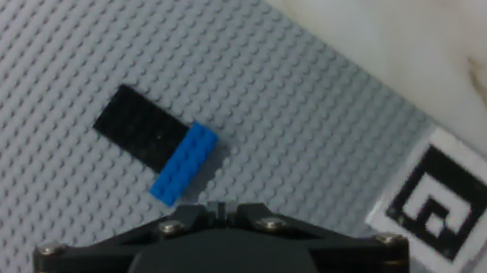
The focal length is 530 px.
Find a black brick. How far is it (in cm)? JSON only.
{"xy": [137, 128], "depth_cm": 30.9}
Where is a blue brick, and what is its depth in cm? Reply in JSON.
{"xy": [184, 163], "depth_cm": 30.5}
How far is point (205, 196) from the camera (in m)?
0.313
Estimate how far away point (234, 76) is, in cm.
31.7
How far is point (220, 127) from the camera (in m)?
0.315
